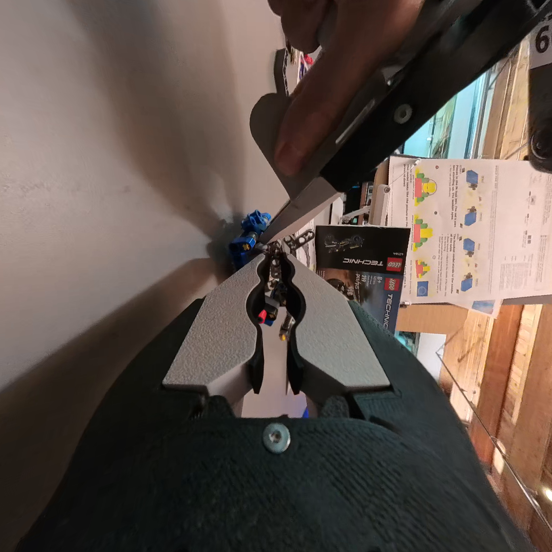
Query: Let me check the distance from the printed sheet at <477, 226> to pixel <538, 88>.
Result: From the printed sheet at <477, 226> to pixel <538, 88> it is 456 mm.
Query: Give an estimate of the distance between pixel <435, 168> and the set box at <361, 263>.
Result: A string stretched from pixel <435, 168> to the set box at <361, 263> would measure 269 mm.
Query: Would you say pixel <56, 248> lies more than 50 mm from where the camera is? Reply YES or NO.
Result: YES
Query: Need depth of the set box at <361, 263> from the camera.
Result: From where the picture was taken, the set box at <361, 263> is about 364 mm away.
